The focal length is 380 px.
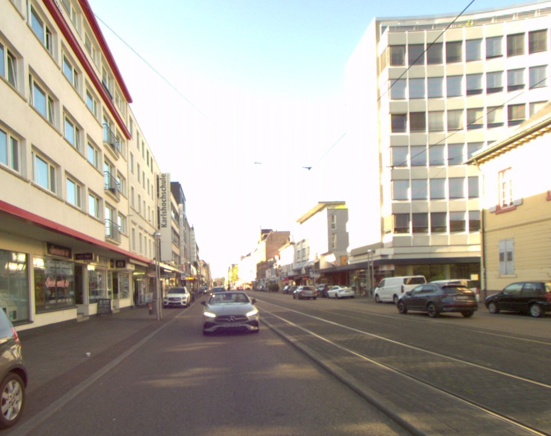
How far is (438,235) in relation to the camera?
38.5 meters

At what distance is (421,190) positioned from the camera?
1549 inches

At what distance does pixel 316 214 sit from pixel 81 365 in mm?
65312

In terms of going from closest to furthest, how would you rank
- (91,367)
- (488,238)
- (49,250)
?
(91,367) < (49,250) < (488,238)

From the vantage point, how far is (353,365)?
7.10 meters

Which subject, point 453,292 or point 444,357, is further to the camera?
point 453,292

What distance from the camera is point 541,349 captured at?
345 inches

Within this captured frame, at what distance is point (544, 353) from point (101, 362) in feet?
31.5

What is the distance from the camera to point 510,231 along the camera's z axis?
77.0ft

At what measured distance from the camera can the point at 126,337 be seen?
11951mm

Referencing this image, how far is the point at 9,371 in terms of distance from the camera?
365cm

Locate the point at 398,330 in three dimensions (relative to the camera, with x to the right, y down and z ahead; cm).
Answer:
(384, 364, 1223)

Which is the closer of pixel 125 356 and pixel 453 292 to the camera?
pixel 125 356

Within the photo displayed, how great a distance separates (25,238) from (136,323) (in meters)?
7.05

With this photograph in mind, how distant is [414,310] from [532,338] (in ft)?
23.2

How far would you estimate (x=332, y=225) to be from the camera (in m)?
58.6

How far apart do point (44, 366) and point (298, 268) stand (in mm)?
69713

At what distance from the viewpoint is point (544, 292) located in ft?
52.6

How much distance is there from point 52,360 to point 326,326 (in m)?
9.19

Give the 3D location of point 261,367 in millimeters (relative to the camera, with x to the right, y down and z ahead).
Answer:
(-298, 3014, 7260)

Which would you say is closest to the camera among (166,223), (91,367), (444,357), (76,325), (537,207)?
(91,367)

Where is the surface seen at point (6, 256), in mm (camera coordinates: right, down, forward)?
(-9353, 1257, 11902)

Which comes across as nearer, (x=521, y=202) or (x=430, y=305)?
(x=430, y=305)
